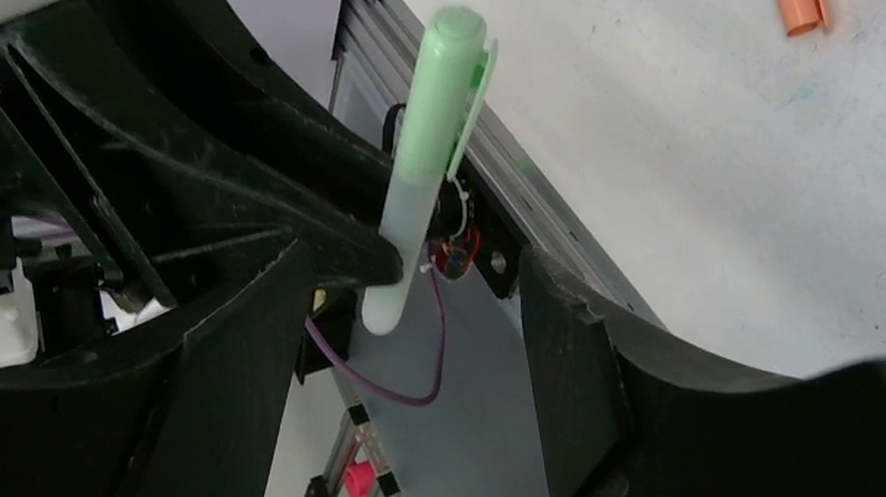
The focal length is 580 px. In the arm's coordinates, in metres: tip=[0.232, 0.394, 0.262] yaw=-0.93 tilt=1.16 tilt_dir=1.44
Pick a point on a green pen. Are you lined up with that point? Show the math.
Green pen: at (454, 65)
Spot straight below the gripper: (855, 179)
Offset right in the image: about 0.010 m, ignoring height (the point only appears left of the landing spot because of the viewpoint)
Offset up in the image: about 0.049 m
Image right, in the arm's axes = (cos(yaw), sin(yaw)) = (cos(-0.93), sin(-0.93)) = (0.598, -0.802)
Image up, in the arm's axes = (-sin(yaw), cos(yaw)) = (0.802, 0.598)
Move = offset right * image right + offset up * image up = 0.010 * (0.598, -0.802) + 0.049 * (0.802, 0.598) = (0.045, 0.021) m
Target = tip + move = (0.232, 0.394) + (0.045, 0.021) = (0.277, 0.415) m
Distance to move = sqrt(0.045^2 + 0.021^2) = 0.050 m
Lined up (within 0.02 m)? 0.050 >= 0.02, so no
